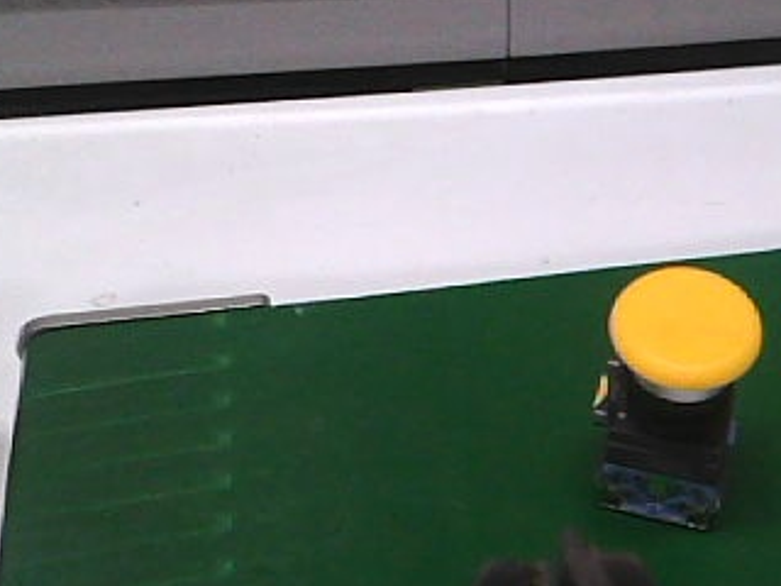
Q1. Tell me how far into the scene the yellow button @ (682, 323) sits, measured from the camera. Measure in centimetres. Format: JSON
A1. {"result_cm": 30.1}

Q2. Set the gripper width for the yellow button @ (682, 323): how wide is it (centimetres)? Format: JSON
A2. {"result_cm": 3.9}

